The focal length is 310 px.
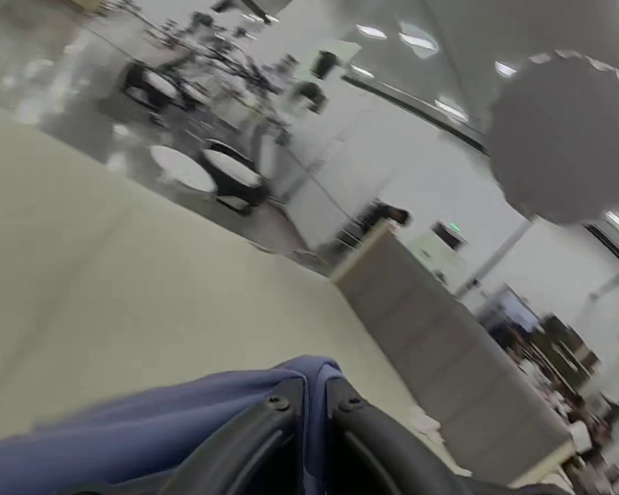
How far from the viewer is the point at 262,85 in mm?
2021

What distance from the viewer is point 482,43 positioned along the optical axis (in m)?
4.956

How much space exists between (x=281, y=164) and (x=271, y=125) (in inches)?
60.84

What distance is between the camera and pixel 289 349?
743mm

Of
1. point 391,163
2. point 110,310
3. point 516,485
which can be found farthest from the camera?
point 391,163

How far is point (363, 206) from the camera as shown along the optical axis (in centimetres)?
284.5

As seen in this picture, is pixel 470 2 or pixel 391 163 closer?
pixel 391 163

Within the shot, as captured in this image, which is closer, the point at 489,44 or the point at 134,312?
the point at 134,312

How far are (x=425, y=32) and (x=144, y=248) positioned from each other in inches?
321.23

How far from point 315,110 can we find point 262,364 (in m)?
2.261

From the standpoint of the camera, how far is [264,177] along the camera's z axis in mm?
2611

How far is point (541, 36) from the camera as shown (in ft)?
11.291

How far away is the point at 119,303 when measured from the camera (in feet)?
1.518

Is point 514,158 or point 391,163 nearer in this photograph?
point 514,158

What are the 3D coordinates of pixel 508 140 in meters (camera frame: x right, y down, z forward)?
(0.934, -0.506, 1.219)

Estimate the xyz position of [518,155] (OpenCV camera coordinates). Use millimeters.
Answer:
(967, -426, 1193)

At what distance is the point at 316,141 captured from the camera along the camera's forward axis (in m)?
3.653

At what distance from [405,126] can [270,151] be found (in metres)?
1.391

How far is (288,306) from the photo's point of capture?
0.923 m

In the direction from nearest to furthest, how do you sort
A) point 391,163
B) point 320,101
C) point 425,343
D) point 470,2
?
1. point 425,343
2. point 320,101
3. point 391,163
4. point 470,2

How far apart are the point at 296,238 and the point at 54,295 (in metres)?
2.906

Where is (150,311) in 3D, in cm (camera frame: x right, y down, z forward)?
(-28.5, 11.5, 50.6)

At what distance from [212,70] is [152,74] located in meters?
1.400
